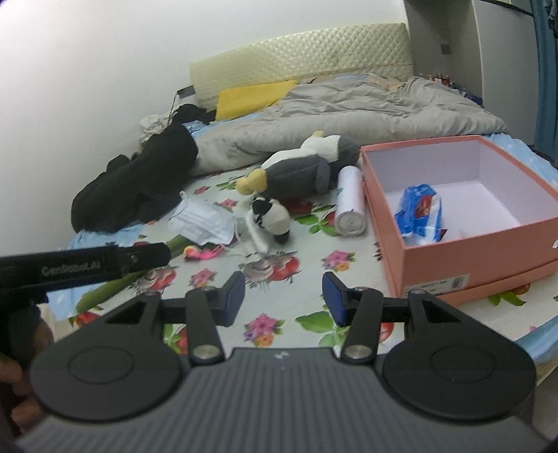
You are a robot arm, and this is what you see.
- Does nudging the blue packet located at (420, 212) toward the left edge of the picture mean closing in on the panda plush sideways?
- yes
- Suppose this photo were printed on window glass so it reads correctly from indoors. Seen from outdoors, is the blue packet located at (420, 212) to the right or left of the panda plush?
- left
